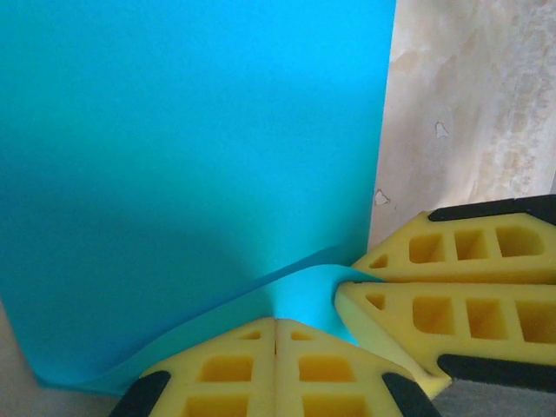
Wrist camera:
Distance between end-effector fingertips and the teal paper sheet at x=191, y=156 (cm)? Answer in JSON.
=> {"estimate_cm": 5.5}
